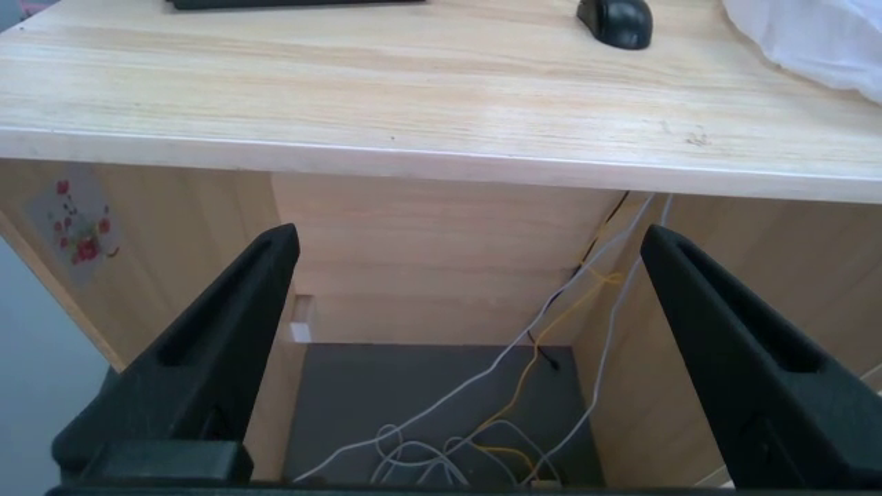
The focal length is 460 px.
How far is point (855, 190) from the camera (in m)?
0.29
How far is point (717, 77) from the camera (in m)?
0.35
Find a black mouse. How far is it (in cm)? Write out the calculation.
Pixel: (615, 19)
Endpoints: (585, 25), (652, 25)
Apparent span = 652 - 585 = 67 px
True span ~ 5.5 cm
Distance from the camera = focal length * true span / apparent span = 460 * 5.5 / 67 = 37.8 cm
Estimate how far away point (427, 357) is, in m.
1.18
